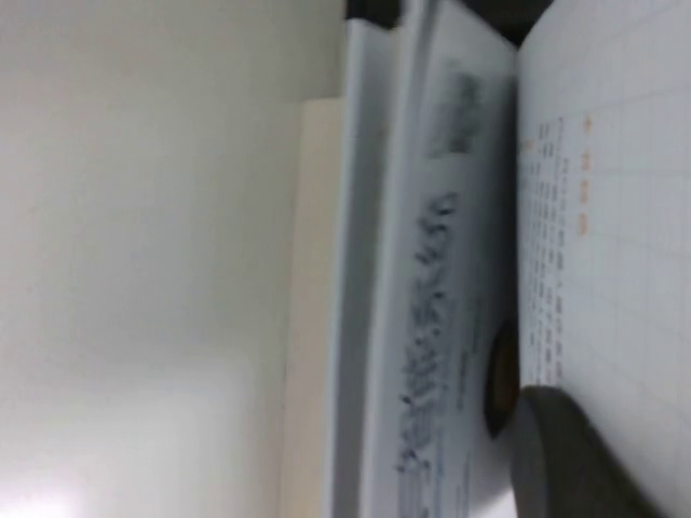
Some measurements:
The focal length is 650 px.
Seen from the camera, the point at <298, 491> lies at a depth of 10.2 in.
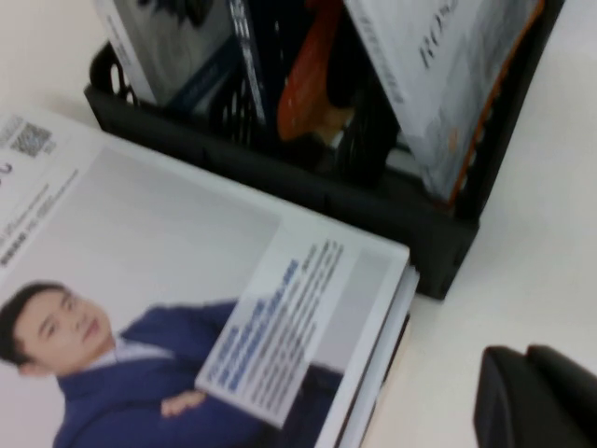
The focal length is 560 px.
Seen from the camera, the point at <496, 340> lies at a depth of 14.2 in.
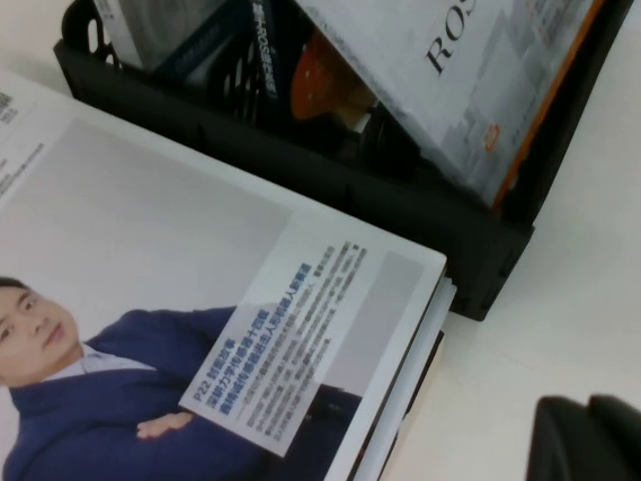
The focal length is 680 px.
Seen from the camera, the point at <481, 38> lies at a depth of 12.7 in.
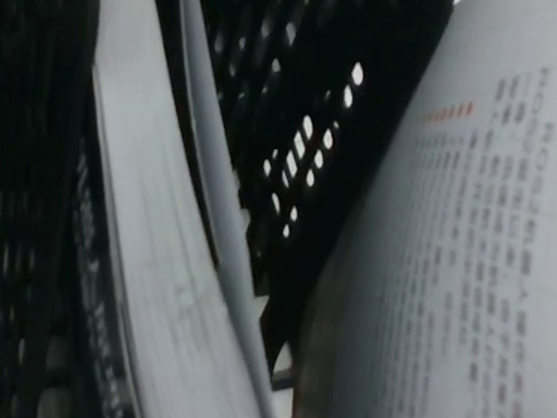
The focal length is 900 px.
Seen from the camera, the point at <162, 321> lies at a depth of 6.3 in.
